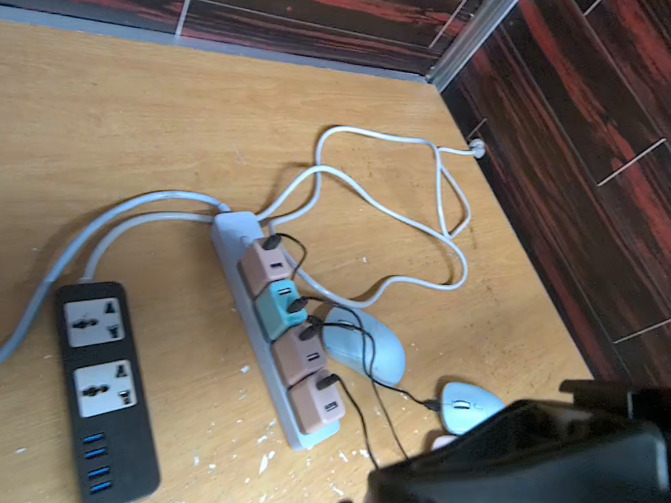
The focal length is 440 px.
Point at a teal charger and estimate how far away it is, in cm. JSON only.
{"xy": [272, 304], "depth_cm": 38.8}
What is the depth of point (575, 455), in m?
0.121
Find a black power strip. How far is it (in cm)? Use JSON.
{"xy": [113, 447], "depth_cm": 31.2}
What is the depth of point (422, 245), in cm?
64.6
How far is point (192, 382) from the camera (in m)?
0.388
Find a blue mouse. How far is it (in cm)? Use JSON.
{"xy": [470, 403], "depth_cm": 52.1}
